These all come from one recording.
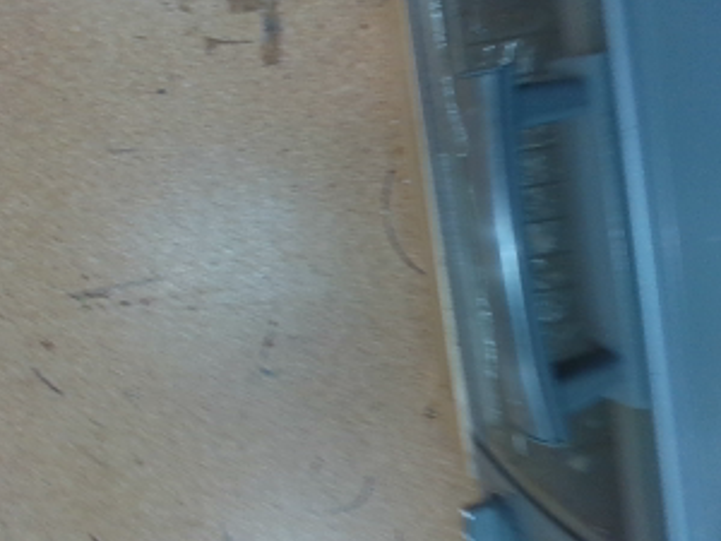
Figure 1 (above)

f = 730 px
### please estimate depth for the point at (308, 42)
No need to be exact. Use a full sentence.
The photo places the point at (308, 42) at a depth of 47 cm.

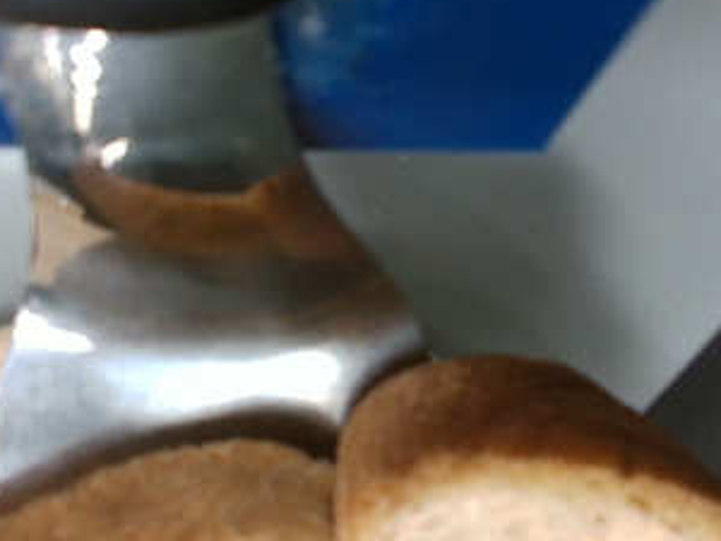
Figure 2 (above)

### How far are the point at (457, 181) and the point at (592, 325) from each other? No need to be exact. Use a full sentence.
As the crow flies, the point at (457, 181) to the point at (592, 325) is 5 cm.

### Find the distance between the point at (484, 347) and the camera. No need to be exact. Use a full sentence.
From the viewpoint of this photo, the point at (484, 347) is 16 cm away.

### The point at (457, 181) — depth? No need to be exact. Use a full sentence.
Seen from the camera, the point at (457, 181) lies at a depth of 15 cm.

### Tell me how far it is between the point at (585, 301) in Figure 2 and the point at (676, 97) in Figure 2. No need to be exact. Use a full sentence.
The Euclidean distance from the point at (585, 301) in Figure 2 to the point at (676, 97) in Figure 2 measures 5 cm.

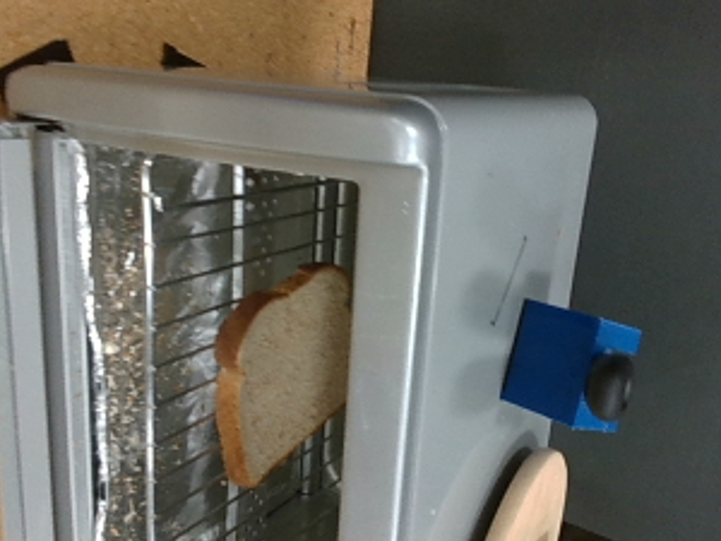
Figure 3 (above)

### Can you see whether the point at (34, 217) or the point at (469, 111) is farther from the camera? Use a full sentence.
Of the point at (34, 217) and the point at (469, 111), the one with the larger depth is the point at (34, 217).

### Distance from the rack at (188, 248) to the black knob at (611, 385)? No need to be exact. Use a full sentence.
The straight-line distance between the black knob at (611, 385) and the rack at (188, 248) is 23 cm.

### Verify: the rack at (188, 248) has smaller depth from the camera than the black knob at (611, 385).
no

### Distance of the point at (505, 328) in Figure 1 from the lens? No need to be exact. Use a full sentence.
Along the camera's viewing axis, the point at (505, 328) in Figure 1 is 25 cm out.

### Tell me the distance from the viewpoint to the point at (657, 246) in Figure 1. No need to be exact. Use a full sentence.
Relative to the camera, the point at (657, 246) in Figure 1 sits at a depth of 26 cm.

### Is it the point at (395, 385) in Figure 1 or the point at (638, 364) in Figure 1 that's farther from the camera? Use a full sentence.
Ranking the point at (395, 385) in Figure 1 and the point at (638, 364) in Figure 1 by depth, the farther comes out as the point at (395, 385) in Figure 1.

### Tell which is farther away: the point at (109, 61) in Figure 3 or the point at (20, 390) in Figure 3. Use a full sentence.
As for the point at (109, 61) in Figure 3 and the point at (20, 390) in Figure 3, the farther away is the point at (109, 61) in Figure 3.

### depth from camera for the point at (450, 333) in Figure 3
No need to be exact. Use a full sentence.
Seen from the camera, the point at (450, 333) in Figure 3 lies at a depth of 29 cm.

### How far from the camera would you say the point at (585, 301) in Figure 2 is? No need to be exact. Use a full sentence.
Seen from the camera, the point at (585, 301) in Figure 2 lies at a depth of 16 cm.

